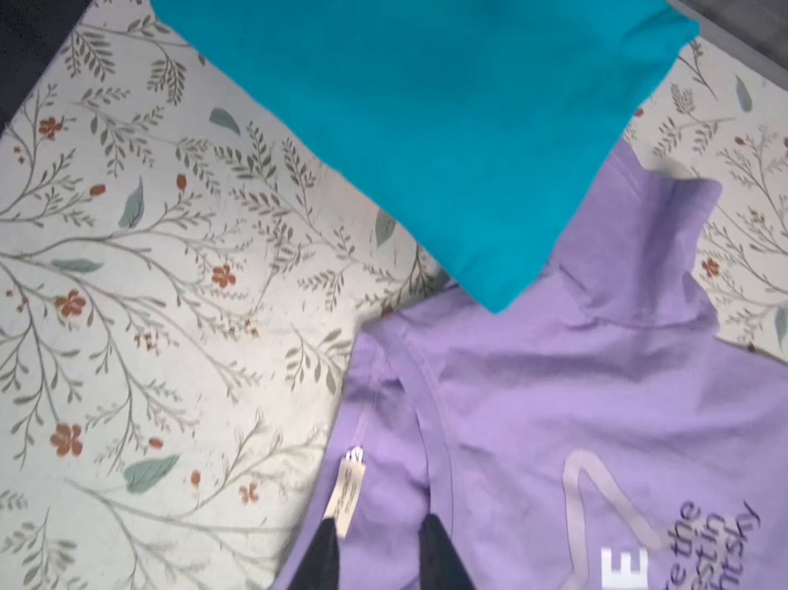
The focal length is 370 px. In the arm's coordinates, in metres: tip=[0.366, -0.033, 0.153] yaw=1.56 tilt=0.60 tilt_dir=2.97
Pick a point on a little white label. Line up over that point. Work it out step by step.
Little white label: pixel (346, 492)
Spot straight below the gripper: (349, 443)
Offset right in the image ≈ -0.002 m
Offset up in the image ≈ -0.027 m
Image right, in the arm's axes = (cos(yaw), sin(yaw)) = (cos(1.56), sin(1.56)) = (0.011, 1.000)
Image up, in the arm's axes = (-sin(yaw), cos(yaw)) = (-1.000, 0.011)
Move = offset right · image right + offset up · image up = -0.002 · (0.011, 1.000) + (-0.027) · (-1.000, 0.011) = (0.027, -0.002) m
New position = tip + move = (0.366, -0.033) + (0.027, -0.002) = (0.393, -0.035) m
Length of the move = √(0.027² + (-0.002)²) = 0.027 m
Lined up already (within 0.02 m)? 0.027 ≥ 0.02, so no
